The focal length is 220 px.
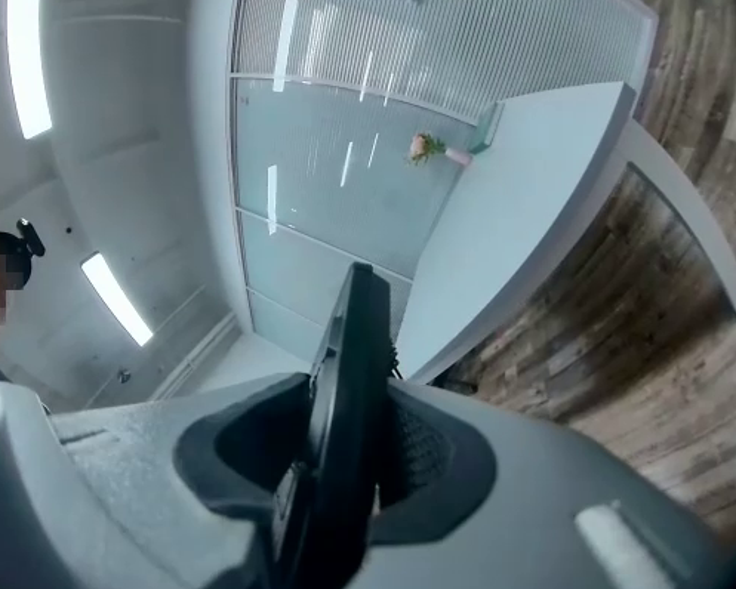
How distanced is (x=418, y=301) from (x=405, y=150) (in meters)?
0.825

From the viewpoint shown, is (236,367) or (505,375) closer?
(505,375)

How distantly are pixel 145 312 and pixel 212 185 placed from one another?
2194mm

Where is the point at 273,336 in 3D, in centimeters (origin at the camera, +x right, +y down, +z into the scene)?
(-138.8, 65.5, 312.2)

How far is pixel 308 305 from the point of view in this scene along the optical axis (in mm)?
2297

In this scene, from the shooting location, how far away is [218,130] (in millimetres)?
1219

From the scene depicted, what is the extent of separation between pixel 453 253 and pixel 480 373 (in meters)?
1.197

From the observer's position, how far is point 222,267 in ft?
7.856

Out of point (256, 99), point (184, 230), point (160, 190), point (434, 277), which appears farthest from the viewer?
point (184, 230)

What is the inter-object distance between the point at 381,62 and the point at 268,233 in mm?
1554

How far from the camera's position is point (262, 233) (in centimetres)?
183.3

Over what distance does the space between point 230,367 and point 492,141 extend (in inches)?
151.12

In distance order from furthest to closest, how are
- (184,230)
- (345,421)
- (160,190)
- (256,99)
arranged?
(184,230) > (160,190) > (256,99) > (345,421)

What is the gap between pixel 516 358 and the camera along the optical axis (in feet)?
4.044

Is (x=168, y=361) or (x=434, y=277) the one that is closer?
(x=434, y=277)

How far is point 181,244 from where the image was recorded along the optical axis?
7.868 ft

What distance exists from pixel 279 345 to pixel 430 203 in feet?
9.660

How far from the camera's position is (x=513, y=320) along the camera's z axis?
4.625ft

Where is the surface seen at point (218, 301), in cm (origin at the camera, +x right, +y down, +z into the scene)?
(-231.8, 15.7, 302.8)

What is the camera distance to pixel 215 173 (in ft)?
4.927

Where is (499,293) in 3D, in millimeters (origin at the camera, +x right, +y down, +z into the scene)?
(223, 3, 358)

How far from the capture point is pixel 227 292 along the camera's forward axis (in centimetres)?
275.7

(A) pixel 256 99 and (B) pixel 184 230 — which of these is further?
(B) pixel 184 230
